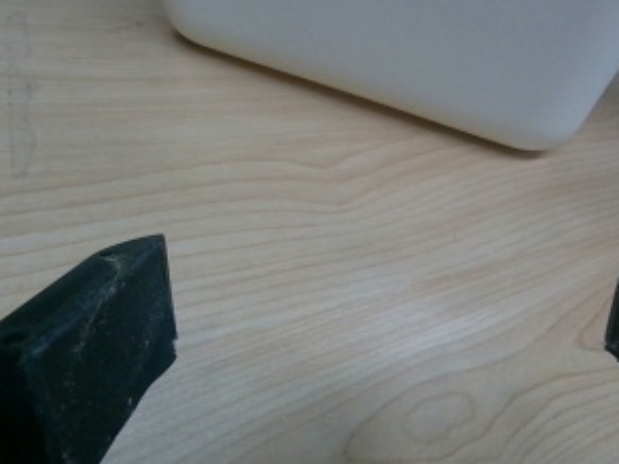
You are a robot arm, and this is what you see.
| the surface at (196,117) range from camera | 0.228 metres |
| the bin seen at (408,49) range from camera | 0.220 metres |
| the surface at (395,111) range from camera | 0.258 metres |
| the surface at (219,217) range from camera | 0.183 metres |
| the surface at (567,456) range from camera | 0.130 metres |
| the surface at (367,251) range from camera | 0.180 metres |
